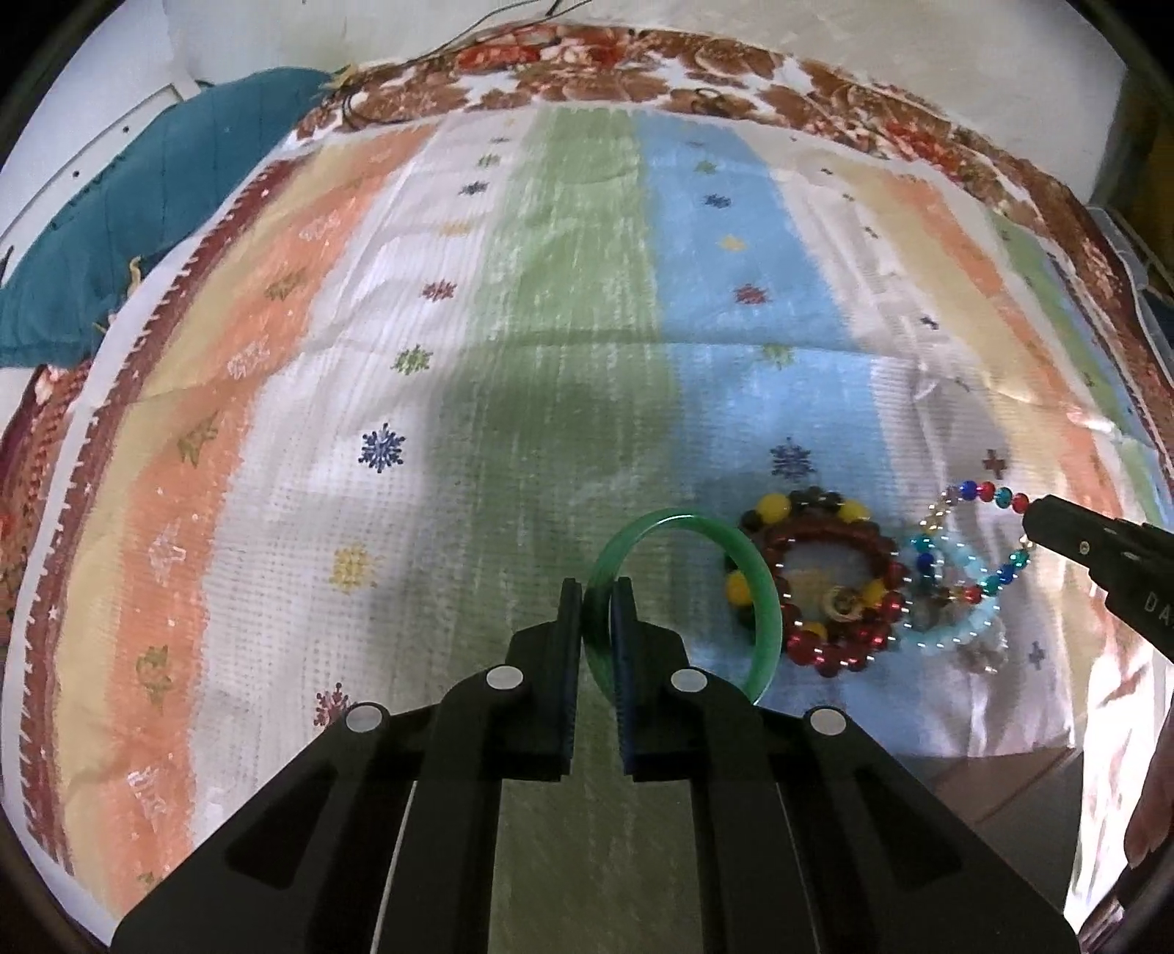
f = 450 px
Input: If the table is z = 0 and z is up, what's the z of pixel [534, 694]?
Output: Its height is 0.085 metres.
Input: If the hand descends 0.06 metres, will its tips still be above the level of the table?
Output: no
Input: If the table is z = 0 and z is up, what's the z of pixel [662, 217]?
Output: Its height is 0.000 metres.
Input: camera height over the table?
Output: The camera is at 0.170 metres.
